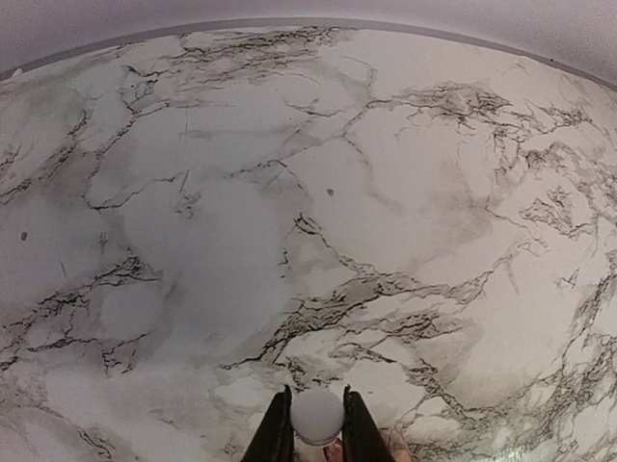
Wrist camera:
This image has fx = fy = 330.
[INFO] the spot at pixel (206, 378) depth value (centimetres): 13.7
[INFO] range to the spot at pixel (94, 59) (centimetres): 16.9
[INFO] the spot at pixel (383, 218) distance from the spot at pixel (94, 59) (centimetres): 22.2
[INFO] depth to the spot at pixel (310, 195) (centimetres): 16.8
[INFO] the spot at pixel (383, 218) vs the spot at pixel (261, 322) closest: spot at pixel (261, 322)
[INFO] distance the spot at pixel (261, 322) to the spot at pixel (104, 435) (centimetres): 10.5
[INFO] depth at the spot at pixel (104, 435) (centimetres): 11.9
